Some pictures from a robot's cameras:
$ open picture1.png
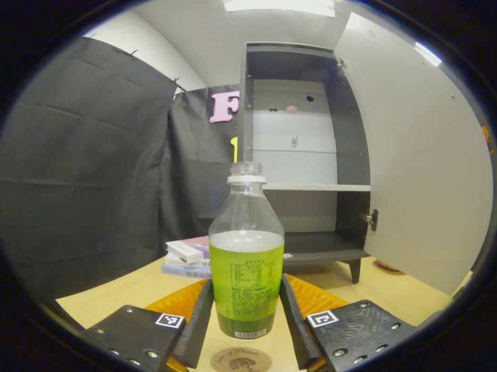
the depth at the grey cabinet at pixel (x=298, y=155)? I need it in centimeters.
Approx. 70.4 cm.
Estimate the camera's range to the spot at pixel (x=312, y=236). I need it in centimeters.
Approx. 58.5 cm.
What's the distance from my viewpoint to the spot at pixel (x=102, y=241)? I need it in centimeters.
Approx. 61.0 cm.
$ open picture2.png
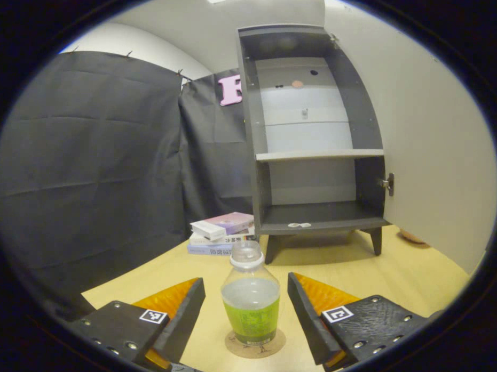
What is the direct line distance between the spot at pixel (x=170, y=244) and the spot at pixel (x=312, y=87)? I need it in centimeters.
Approx. 132.4 cm.
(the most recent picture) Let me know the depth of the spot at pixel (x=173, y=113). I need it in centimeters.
Approx. 117.9 cm.
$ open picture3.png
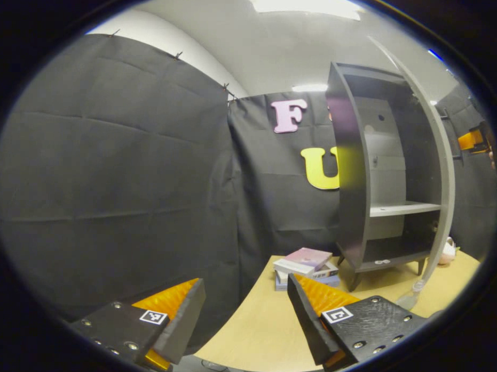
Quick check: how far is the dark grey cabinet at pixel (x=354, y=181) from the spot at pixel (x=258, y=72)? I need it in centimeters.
Approx. 301.7 cm.
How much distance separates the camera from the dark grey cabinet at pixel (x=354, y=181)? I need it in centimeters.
Approx. 53.2 cm.
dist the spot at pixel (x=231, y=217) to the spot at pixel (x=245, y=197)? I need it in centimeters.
Approx. 19.2 cm.
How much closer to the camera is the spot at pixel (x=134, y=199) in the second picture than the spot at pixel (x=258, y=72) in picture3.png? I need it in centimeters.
161.1 cm.
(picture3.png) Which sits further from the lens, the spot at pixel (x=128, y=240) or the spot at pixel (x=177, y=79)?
The spot at pixel (x=177, y=79).
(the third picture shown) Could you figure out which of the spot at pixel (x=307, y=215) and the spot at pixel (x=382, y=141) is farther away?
The spot at pixel (x=307, y=215).
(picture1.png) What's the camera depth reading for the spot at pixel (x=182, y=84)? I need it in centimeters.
Approx. 142.4 cm.
